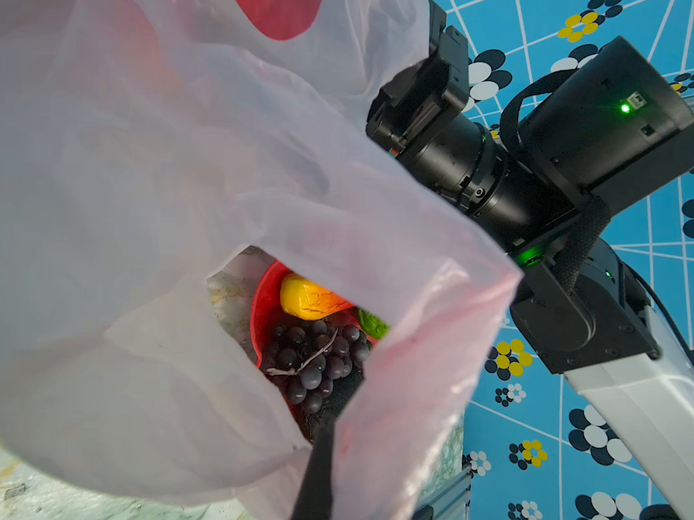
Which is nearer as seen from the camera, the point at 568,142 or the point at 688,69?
the point at 568,142

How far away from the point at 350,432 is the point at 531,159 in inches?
6.58

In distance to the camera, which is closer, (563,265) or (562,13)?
(563,265)

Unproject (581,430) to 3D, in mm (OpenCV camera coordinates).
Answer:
(462, 317, 680)

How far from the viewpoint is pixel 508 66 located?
620 mm

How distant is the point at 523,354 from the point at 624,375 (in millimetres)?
623

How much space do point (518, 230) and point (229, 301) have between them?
0.752 ft

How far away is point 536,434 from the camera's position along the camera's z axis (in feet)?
2.38

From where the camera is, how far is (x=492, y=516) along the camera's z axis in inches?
29.54

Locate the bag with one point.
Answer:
[103,203]

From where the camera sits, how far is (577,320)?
7.34 inches

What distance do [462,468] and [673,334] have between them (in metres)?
0.68

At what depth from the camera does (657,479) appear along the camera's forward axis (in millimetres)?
228

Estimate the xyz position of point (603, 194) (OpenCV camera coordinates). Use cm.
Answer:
(13.4, -3.2, 17.7)

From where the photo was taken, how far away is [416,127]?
0.16m

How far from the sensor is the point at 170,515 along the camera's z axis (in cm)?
25.3

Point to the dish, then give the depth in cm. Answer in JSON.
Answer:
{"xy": [266, 299], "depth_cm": 28.3}

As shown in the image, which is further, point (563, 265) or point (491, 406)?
point (491, 406)

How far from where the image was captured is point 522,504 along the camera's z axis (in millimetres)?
722
